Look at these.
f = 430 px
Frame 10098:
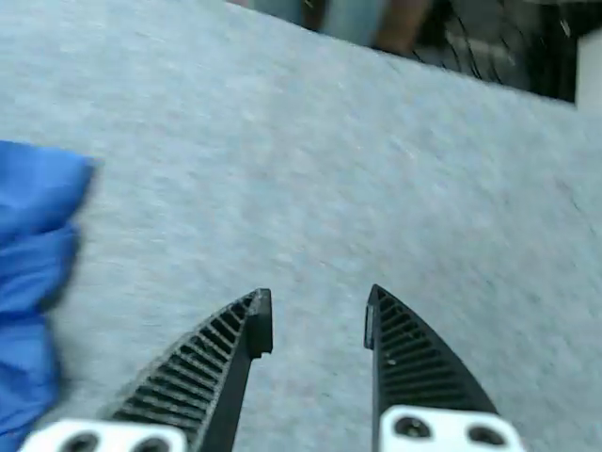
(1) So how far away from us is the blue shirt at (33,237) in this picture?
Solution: 274 mm
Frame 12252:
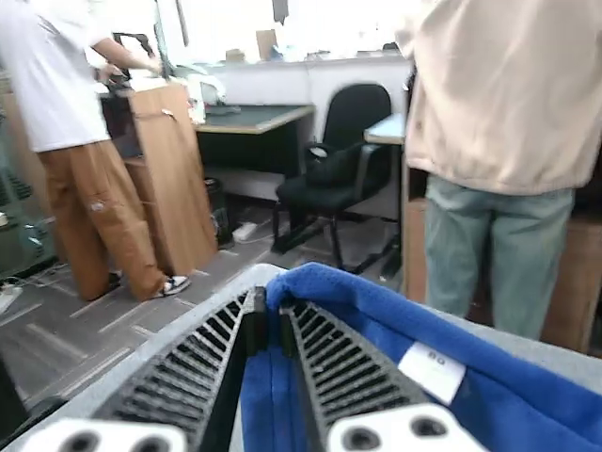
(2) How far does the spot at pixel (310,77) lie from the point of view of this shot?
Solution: 2167 mm
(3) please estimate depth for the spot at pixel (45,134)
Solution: 1568 mm
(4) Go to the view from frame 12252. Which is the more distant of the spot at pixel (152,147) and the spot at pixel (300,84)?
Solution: the spot at pixel (300,84)
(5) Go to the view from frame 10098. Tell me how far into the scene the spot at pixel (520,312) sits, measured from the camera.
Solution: 297 mm
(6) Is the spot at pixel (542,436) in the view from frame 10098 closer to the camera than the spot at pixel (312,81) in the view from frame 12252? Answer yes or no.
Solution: yes
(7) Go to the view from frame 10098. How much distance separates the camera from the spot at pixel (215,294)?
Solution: 284 mm
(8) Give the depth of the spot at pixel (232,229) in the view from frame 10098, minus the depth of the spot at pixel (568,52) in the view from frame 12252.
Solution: -509 mm
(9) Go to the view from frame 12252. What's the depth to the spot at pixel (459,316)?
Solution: 1143 mm
